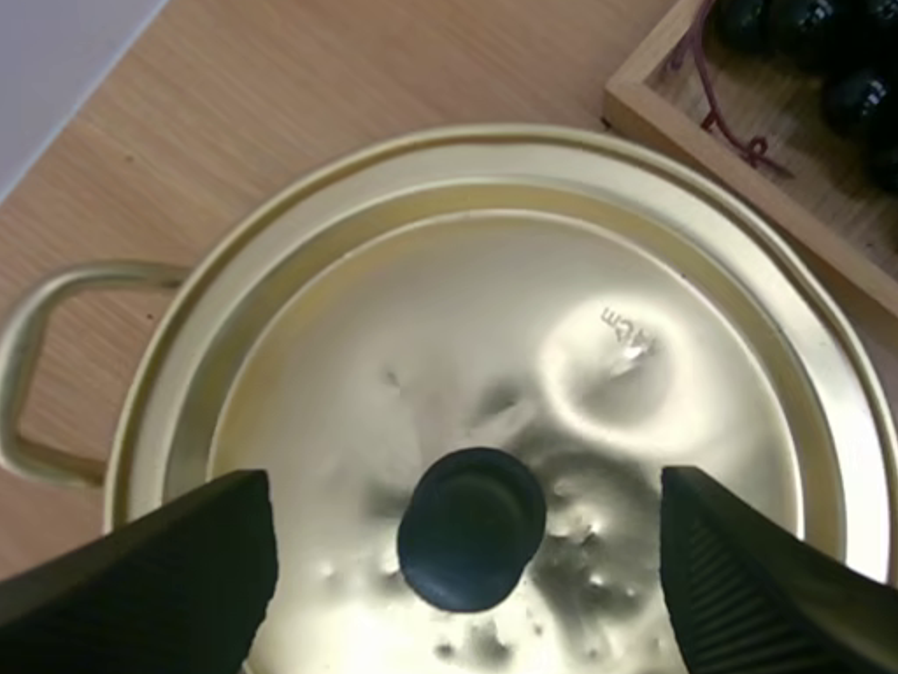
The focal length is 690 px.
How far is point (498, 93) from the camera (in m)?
0.228
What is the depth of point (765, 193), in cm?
19.4
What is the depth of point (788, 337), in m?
0.143
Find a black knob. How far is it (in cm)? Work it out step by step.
Location: (474, 529)
Opposite edges: (432, 606), (507, 455)
Span in the image = √((507 − 432)² + (606 − 455)²) = 169 px
Physical span ≈ 3.2 cm
Distance from the camera = focal length × physical span ÷ span in the image = 690 × 3.2 ÷ 169 = 13.1 cm
